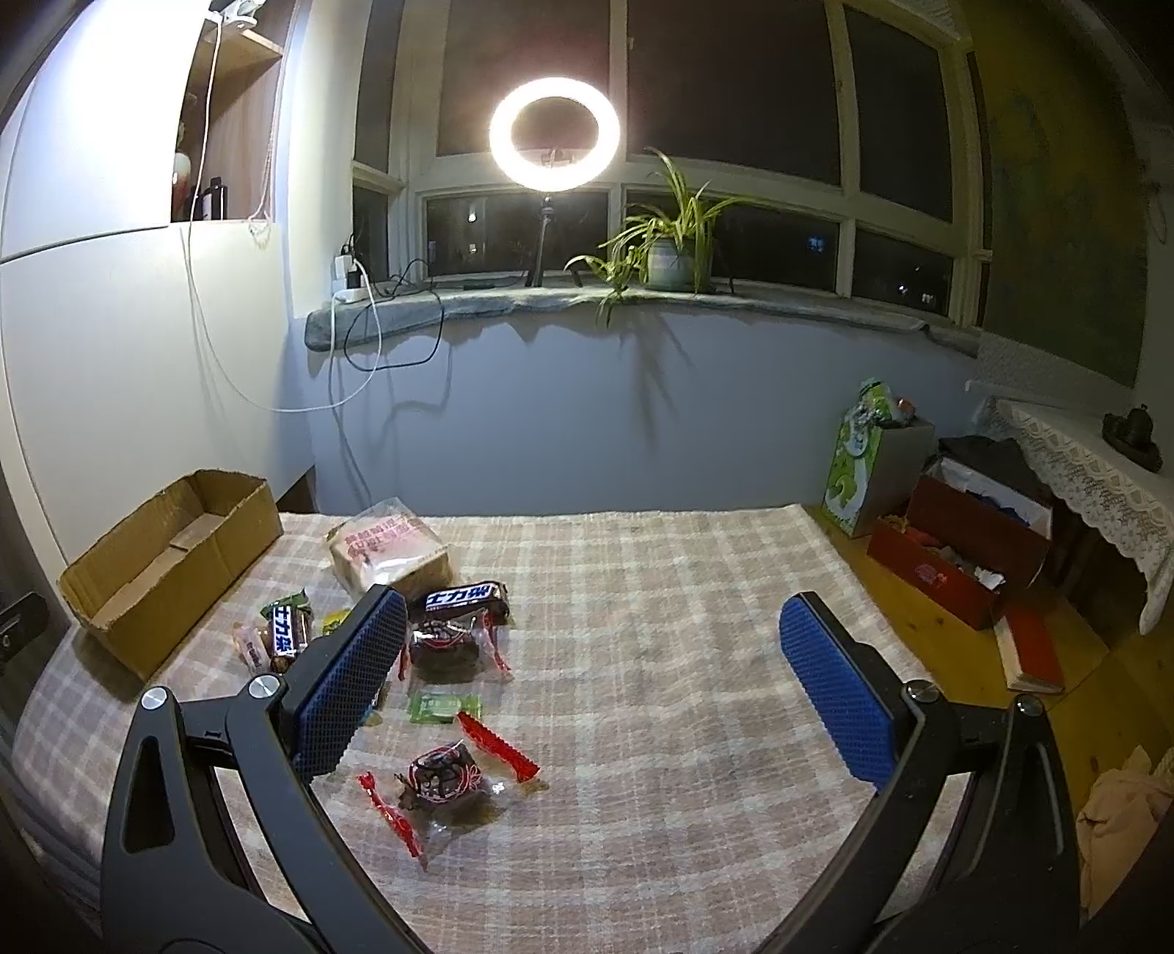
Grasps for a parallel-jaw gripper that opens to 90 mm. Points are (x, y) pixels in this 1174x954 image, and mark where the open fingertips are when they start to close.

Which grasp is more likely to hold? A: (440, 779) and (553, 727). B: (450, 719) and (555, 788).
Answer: B

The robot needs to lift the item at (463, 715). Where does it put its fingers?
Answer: [[456, 715], [550, 792]]

